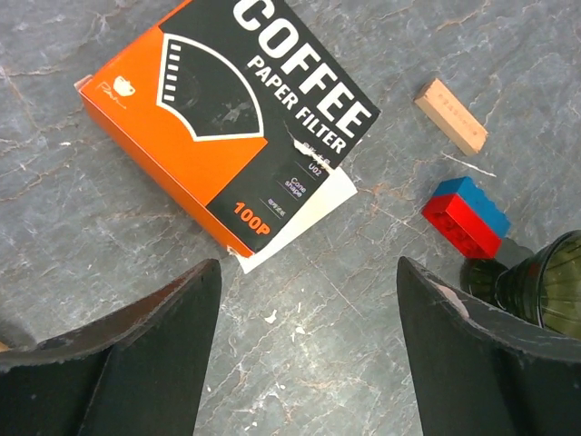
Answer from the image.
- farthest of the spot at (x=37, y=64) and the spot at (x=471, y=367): the spot at (x=37, y=64)
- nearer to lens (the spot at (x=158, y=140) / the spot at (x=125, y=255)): the spot at (x=158, y=140)
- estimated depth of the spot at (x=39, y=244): 24.6 cm
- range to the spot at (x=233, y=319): 28.1 cm
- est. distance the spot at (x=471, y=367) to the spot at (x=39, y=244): 25.3 cm
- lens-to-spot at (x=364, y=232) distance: 31.9 cm
